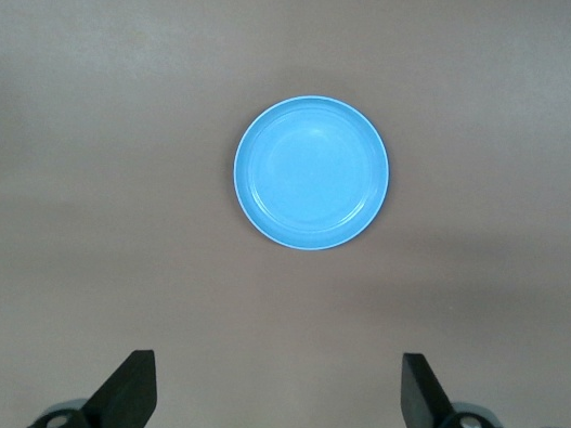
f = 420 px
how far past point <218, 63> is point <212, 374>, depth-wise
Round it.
9 centimetres.
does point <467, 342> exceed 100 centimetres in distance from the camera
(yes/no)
no
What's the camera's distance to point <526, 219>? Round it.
Maybe 56 centimetres.
